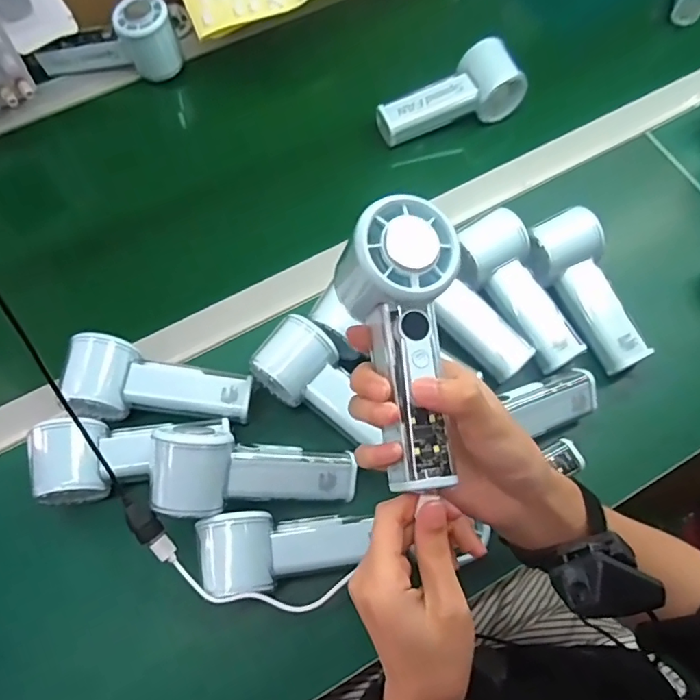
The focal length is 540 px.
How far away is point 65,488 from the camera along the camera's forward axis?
38.6 centimetres

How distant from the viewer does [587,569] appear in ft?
0.923

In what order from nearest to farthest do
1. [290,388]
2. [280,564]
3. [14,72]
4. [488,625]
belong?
[280,564] < [290,388] < [488,625] < [14,72]

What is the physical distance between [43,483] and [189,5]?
51.5 cm

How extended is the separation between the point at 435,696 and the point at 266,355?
0.273 meters

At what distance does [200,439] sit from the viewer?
14.99 inches

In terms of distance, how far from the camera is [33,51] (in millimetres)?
615

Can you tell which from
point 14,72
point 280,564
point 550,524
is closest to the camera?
point 550,524

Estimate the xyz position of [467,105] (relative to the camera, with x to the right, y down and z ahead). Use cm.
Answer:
(12.3, -25.3, 60.8)

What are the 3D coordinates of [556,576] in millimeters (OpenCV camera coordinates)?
(116, 130, 293)

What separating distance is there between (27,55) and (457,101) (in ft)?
1.519

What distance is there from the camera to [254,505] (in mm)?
405

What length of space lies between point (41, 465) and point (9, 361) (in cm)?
57.1

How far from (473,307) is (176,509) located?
298 millimetres

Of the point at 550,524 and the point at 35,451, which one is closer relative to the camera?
the point at 550,524

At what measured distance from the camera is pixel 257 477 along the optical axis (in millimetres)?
395

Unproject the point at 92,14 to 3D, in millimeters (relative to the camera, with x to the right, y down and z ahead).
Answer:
(-275, -349, 611)

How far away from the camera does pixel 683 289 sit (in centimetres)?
56.5

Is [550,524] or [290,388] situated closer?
[550,524]

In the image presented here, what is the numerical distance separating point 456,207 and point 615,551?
0.670m

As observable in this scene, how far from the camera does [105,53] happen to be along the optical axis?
0.633 metres

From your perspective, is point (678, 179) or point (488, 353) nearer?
point (488, 353)

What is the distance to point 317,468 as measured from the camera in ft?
1.339
